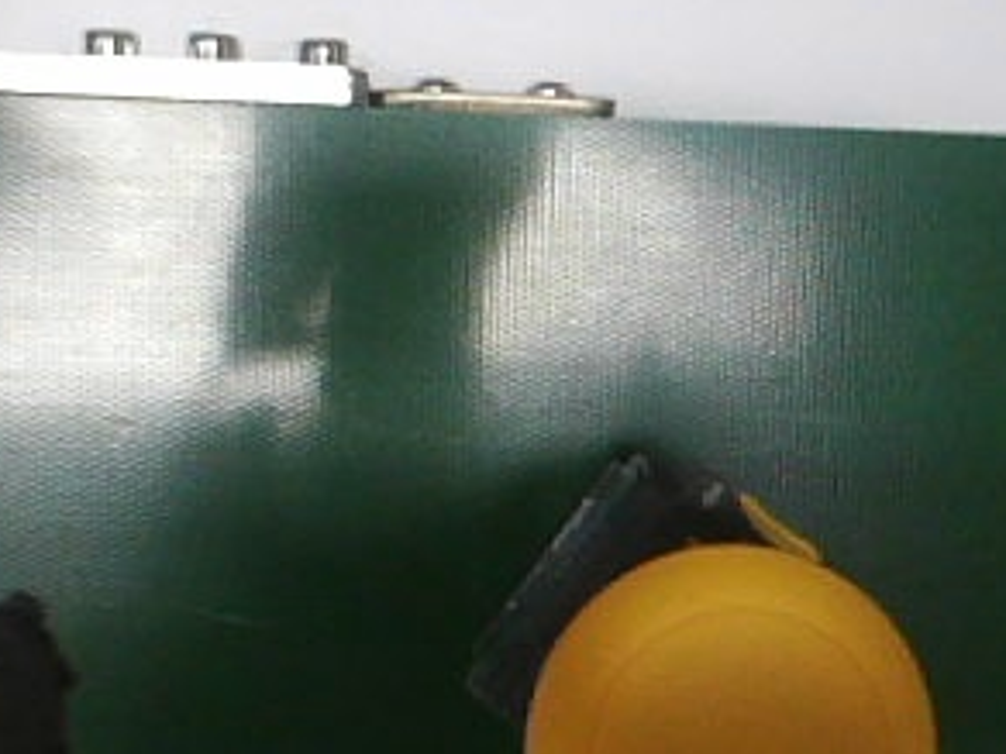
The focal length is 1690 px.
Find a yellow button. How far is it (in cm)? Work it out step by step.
Position in the image: (735, 731)
Edge pixels: (528, 752), (935, 752)
Span in pixels = 935 - 528 = 407 px
Physical span ≈ 3.9 cm
Distance = focal length * physical span / span in pixels = 1690 * 3.9 / 407 = 16.2 cm
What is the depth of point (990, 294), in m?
0.230
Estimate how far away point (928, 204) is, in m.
0.229
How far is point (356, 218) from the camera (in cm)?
22.3
